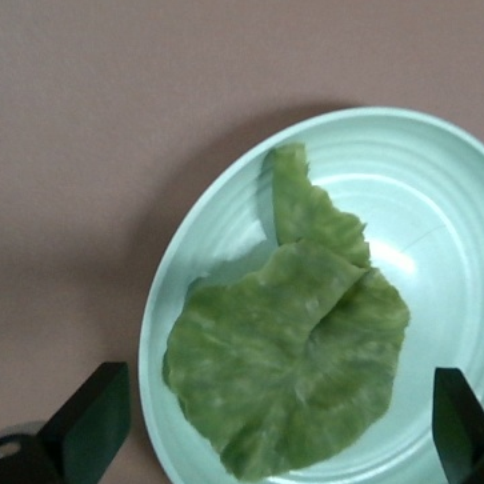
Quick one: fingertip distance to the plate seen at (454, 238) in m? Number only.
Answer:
0.129
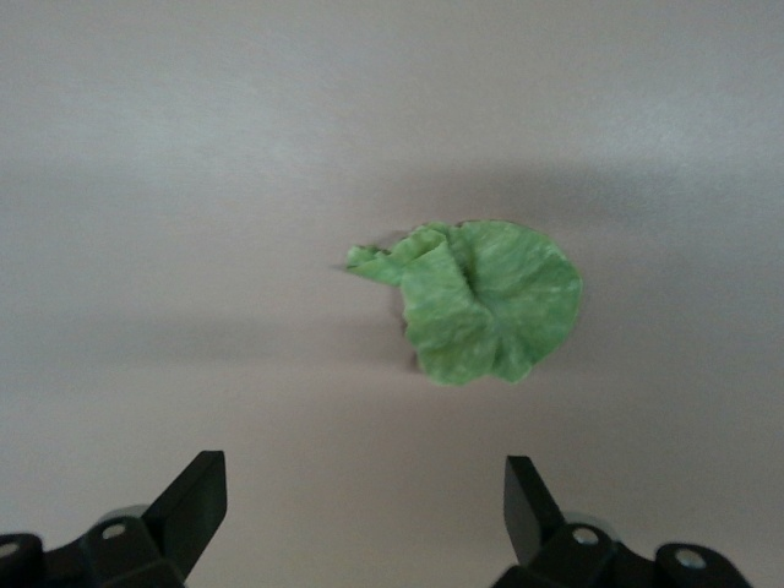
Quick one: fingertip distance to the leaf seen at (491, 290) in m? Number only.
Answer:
0.162
